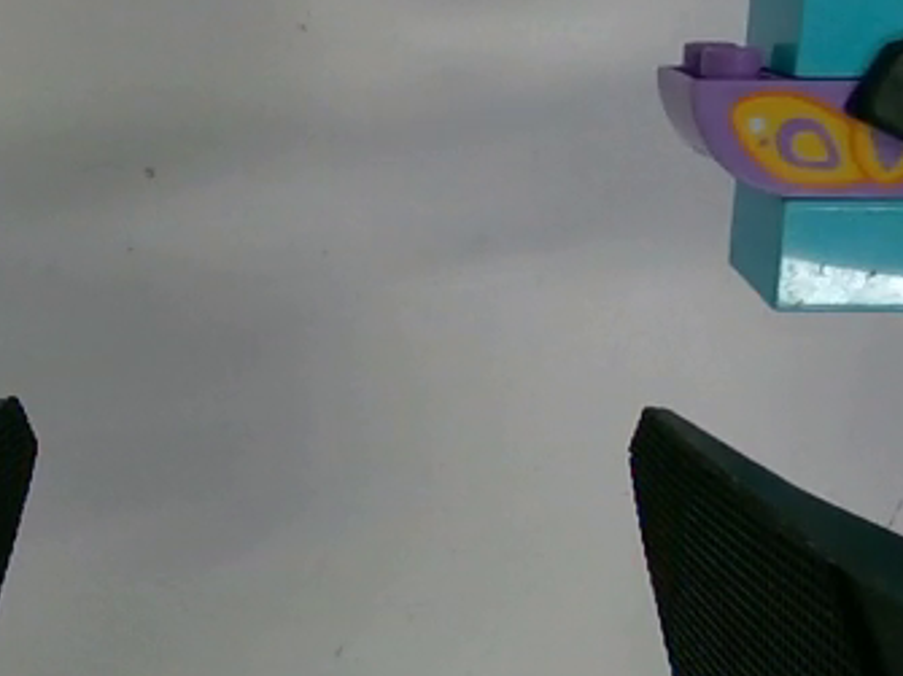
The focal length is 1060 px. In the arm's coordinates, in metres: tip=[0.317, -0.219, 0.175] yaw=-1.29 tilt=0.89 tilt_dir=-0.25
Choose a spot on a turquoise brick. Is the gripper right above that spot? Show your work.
Turquoise brick: pixel (807, 251)
Going straight down, the gripper lands at: (26, 284)
Offset right in the picture ≈ 0.077 m
Offset up in the picture ≈ 0.022 m
Picture right, in the arm's axes = (cos(yaw), sin(yaw)) = (cos(-1.29), sin(-1.29)) = (0.277, -0.961)
Picture up, in the arm's axes = (-sin(yaw), cos(yaw)) = (0.961, 0.277)
Move = offset right × picture right + offset up × picture up = 0.077 × (0.277, -0.961) + 0.022 × (0.961, 0.277) = (0.042, -0.068) m
Target = tip + move = (0.317, -0.219) + (0.042, -0.068) = (0.359, -0.287) m
Distance to move = √(0.042² + (-0.068)²) = 0.080 m
Lined up (within 0.02 m)? 0.080 ≥ 0.02, so no
